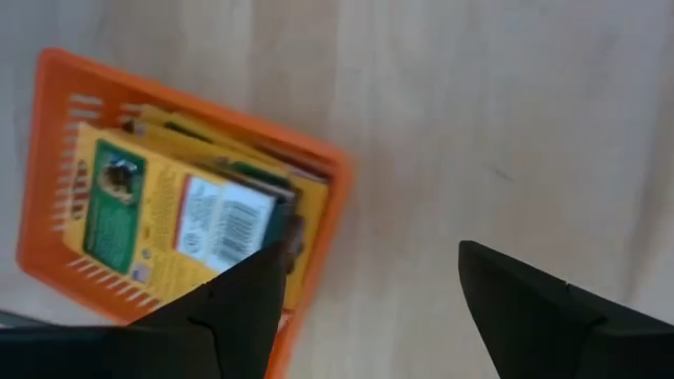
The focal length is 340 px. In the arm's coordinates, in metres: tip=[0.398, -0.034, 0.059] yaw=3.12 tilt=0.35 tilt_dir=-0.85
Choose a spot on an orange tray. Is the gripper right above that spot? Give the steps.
Orange tray: at (85, 91)
Going straight down, the gripper lands at: (392, 217)
Gap right in the image: about -0.147 m
Gap up in the image: about 0.066 m
Image right, in the arm's axes = (cos(yaw), sin(yaw)) = (cos(3.12), sin(3.12)) = (-1.000, 0.022)
Image up, in the arm's axes = (-sin(yaw), cos(yaw)) = (-0.022, -1.000)
Move = gap right * image right + gap up * image up = -0.147 * (-1.000, 0.022) + 0.066 * (-0.022, -1.000) = (0.146, -0.069) m
New position = tip + move = (0.398, -0.034) + (0.146, -0.069) = (0.544, -0.103) m
Length of the move = sqrt(0.146^2 + (-0.069)^2) = 0.161 m
Lined up (within 0.02 m)? 0.161 >= 0.02, so no
